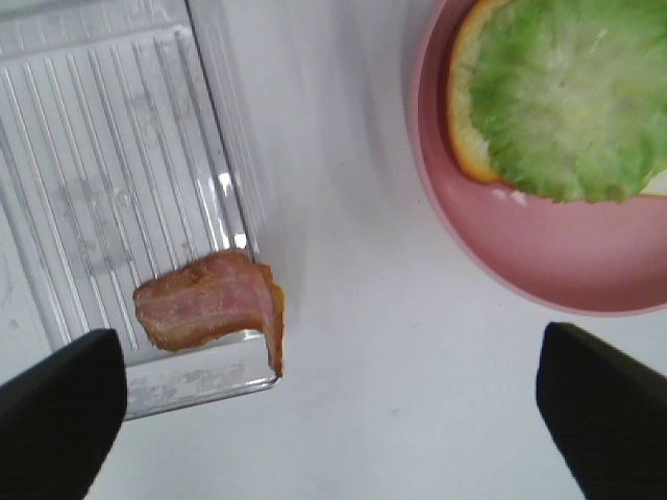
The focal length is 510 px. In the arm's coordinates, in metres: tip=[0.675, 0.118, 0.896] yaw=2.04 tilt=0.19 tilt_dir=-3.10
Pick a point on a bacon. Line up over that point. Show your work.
Bacon: pixel (223, 294)
Where the gripper would land: (301, 229)
Error right in the image ≈ -0.042 m
Error up in the image ≈ -0.034 m
Image right, in the arm's axes = (cos(yaw), sin(yaw)) = (cos(2.04), sin(2.04)) = (-0.452, 0.892)
Image up, in the arm's axes = (-sin(yaw), cos(yaw)) = (-0.892, -0.452)
Move = error right * image right + error up * image up = -0.042 * (-0.452, 0.892) + (-0.034) * (-0.892, -0.452) = (0.049, -0.022) m
New position = tip + move = (0.675, 0.118) + (0.049, -0.022) = (0.724, 0.096) m
Length of the move = sqrt(0.049^2 + (-0.022)^2) = 0.054 m
Lined up before the move (within 0.02 m)? 0.054 >= 0.02, so no
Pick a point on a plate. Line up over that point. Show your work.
Plate: pixel (582, 257)
Where the gripper would land: (301, 229)
Error right in the image ≈ 0.153 m
Error up in the image ≈ -0.012 m
Image right, in the arm's axes = (cos(yaw), sin(yaw)) = (cos(2.04), sin(2.04)) = (-0.452, 0.892)
Image up, in the arm's axes = (-sin(yaw), cos(yaw)) = (-0.892, -0.452)
Move = error right * image right + error up * image up = 0.153 * (-0.452, 0.892) + (-0.012) * (-0.892, -0.452) = (-0.058, 0.142) m
New position = tip + move = (0.675, 0.118) + (-0.058, 0.142) = (0.617, 0.260) m
Length of the move = sqrt((-0.058)^2 + 0.142^2) = 0.153 m
Lined up before the move (within 0.02 m)? 0.153 >= 0.02, so no
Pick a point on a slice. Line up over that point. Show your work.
Slice: pixel (557, 99)
Where the gripper would land: (301, 229)
Error right in the image ≈ 0.121 m
Error up in the image ≈ 0.070 m
Image right, in the arm's axes = (cos(yaw), sin(yaw)) = (cos(2.04), sin(2.04)) = (-0.452, 0.892)
Image up, in the arm's axes = (-sin(yaw), cos(yaw)) = (-0.892, -0.452)
Move = error right * image right + error up * image up = 0.121 * (-0.452, 0.892) + 0.070 * (-0.892, -0.452) = (-0.117, 0.076) m
New position = tip + move = (0.675, 0.118) + (-0.117, 0.076) = (0.558, 0.194) m
Length of the move = sqrt((-0.117)^2 + 0.076^2) = 0.140 m
Lined up before the move (within 0.02 m)? 0.140 >= 0.02, so no
